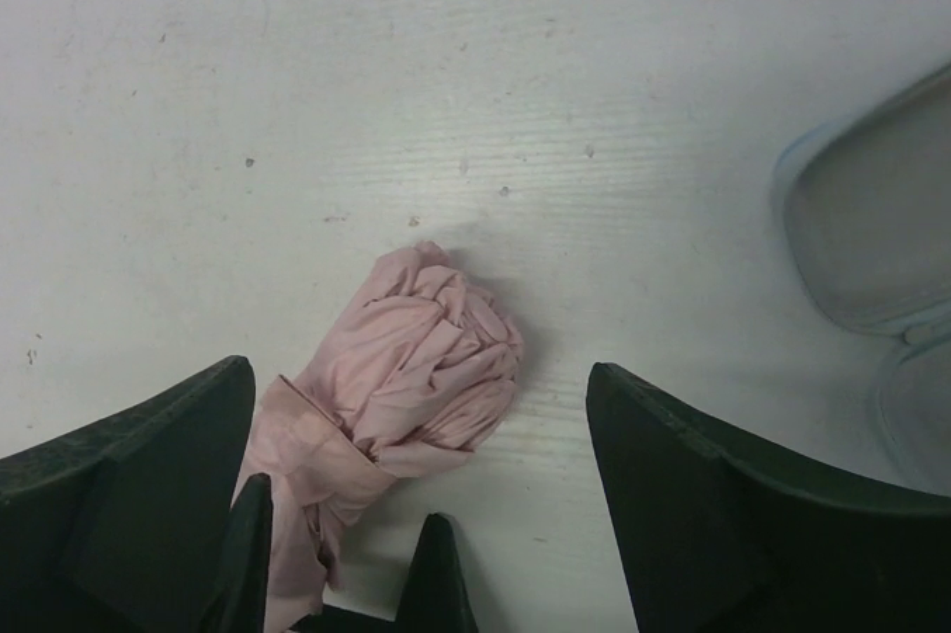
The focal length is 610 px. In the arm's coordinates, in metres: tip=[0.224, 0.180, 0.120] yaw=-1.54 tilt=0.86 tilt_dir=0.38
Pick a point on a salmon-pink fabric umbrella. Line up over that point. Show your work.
Salmon-pink fabric umbrella: at (392, 407)
Going straight down, the gripper lands at: (502, 328)
Error right in the image ≈ -0.031 m
Error up in the image ≈ -0.026 m
Image right, in the arm's axes = (cos(yaw), sin(yaw)) = (cos(-1.54), sin(-1.54)) = (0.031, -1.000)
Image up, in the arm's axes = (-sin(yaw), cos(yaw)) = (1.000, 0.031)
Move = error right × image right + error up × image up = -0.031 × (0.031, -1.000) + (-0.026) × (1.000, 0.031) = (-0.027, 0.030) m
New position = tip + move = (0.224, 0.180) + (-0.027, 0.030) = (0.197, 0.210) m
Distance to move = √((-0.027)² + 0.030²) = 0.040 m
Lined up already (within 0.02 m)? 0.040 ≥ 0.02, so no
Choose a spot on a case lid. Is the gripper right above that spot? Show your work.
Case lid: at (905, 180)
Going straight down, the gripper lands at: (502, 328)
Error right in the image ≈ 0.133 m
Error up in the image ≈ 0.053 m
Image right, in the arm's axes = (cos(yaw), sin(yaw)) = (cos(-1.54), sin(-1.54)) = (0.031, -1.000)
Image up, in the arm's axes = (-sin(yaw), cos(yaw)) = (1.000, 0.031)
Move = error right × image right + error up × image up = 0.133 × (0.031, -1.000) + 0.053 × (1.000, 0.031) = (0.057, -0.131) m
New position = tip + move = (0.224, 0.180) + (0.057, -0.131) = (0.281, 0.049) m
Distance to move = √(0.057² + (-0.131)²) = 0.143 m
Lined up (within 0.02 m)? 0.143 ≥ 0.02, so no
